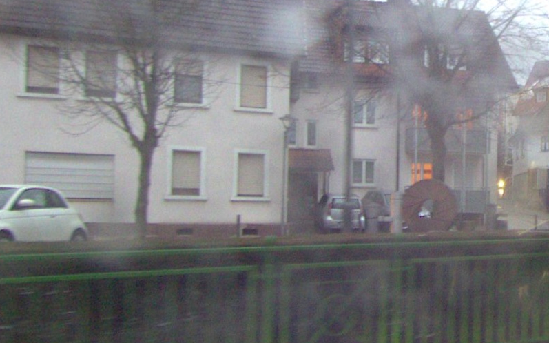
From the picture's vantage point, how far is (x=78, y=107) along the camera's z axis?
22.9m

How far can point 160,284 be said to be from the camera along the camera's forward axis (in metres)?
4.52

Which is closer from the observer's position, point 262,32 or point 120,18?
point 120,18

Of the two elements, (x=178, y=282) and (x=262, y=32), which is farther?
(x=262, y=32)

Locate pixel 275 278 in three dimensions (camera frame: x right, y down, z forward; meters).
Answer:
(0.02, 0.71, 4.75)

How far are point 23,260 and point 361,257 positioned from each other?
2.14m

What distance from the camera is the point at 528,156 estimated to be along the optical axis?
183ft

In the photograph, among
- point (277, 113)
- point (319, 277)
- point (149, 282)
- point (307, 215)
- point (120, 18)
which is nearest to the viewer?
point (149, 282)

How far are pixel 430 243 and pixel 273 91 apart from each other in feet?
63.0

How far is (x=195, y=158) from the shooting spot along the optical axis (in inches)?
931

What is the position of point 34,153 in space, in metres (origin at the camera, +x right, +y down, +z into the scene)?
(-7.08, -0.50, 22.72)

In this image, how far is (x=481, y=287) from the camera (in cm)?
536

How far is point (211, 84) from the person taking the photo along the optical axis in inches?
931

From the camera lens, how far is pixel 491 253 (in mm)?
5351

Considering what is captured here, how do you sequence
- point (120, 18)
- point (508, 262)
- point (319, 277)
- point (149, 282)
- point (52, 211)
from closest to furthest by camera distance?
point (149, 282), point (319, 277), point (508, 262), point (52, 211), point (120, 18)

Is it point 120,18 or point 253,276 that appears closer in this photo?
point 253,276

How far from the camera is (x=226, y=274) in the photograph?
4671 millimetres

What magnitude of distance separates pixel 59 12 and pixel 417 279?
11.3 meters

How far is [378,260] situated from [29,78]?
19924 mm

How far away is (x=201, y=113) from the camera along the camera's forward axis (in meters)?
23.6

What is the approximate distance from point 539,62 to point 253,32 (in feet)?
34.2

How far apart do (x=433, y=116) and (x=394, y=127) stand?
589 inches

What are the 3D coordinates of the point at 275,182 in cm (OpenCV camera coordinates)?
(13, 35, 2403)
